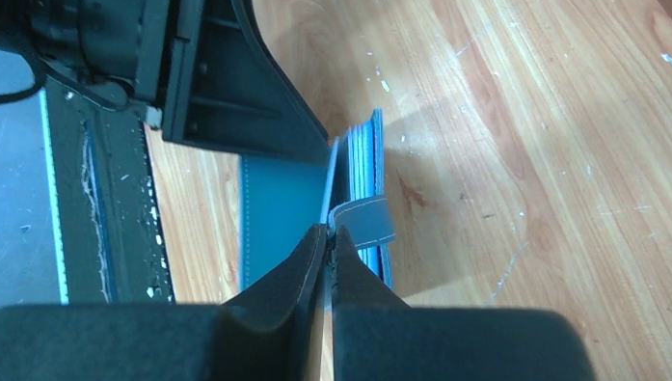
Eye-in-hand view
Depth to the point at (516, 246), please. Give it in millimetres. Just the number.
224
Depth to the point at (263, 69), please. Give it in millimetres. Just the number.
205
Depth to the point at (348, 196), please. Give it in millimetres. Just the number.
199
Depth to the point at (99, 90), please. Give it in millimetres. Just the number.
217
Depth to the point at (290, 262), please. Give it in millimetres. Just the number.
106
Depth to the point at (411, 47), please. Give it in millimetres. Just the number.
264
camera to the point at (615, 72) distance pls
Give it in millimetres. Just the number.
212
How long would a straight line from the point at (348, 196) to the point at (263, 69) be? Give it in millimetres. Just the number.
75
